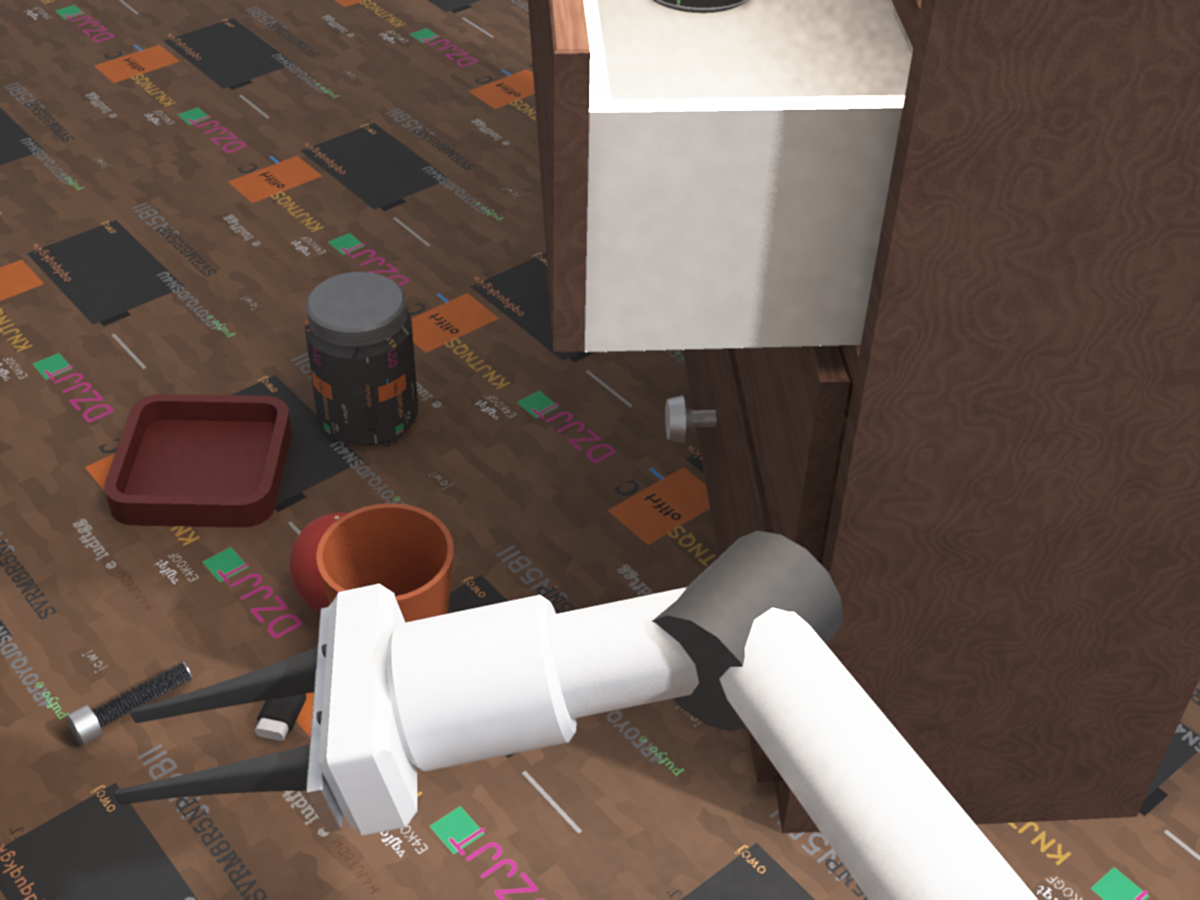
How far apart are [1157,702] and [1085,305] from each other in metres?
0.26

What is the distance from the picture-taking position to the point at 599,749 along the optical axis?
2.673ft

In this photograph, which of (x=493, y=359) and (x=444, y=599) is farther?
(x=493, y=359)

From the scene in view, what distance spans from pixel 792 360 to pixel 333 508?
0.39 metres

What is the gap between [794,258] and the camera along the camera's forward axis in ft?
1.84

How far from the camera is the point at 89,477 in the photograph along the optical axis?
3.148ft

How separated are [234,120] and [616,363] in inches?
17.58

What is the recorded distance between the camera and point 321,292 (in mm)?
946

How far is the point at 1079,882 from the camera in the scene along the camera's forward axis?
2.500 ft

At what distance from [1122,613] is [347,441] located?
503 mm

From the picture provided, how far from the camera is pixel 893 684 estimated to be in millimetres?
701

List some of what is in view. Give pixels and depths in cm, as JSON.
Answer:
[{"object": "plug", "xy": [279, 716], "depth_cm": 81.1}, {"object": "bolt", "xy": [121, 705], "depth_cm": 81.4}]

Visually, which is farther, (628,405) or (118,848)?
(628,405)

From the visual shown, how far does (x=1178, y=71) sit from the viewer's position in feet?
1.62

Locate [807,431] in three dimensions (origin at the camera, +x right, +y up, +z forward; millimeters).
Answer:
(86, 8, 628)

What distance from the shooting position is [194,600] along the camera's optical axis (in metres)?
0.89

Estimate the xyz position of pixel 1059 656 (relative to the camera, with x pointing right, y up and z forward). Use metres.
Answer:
(0.210, -0.094, 0.696)
